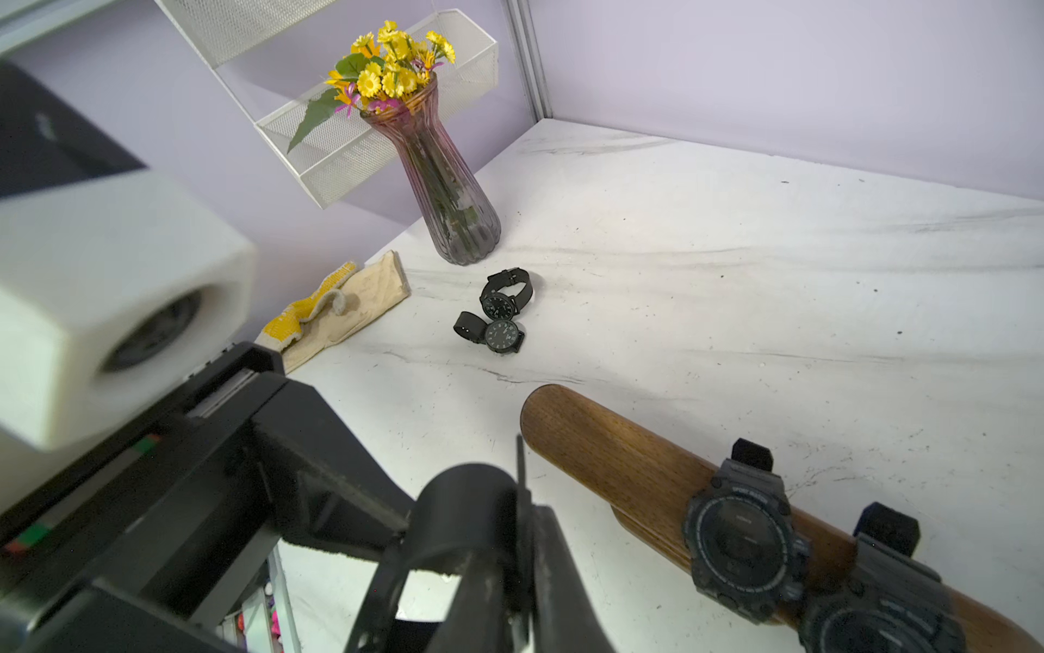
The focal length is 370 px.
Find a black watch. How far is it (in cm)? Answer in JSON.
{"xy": [748, 549], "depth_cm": 17.5}
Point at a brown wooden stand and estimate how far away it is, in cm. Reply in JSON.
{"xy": [632, 468], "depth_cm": 22.3}
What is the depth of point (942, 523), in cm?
22.8
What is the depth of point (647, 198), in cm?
50.3
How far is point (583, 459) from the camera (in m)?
0.239
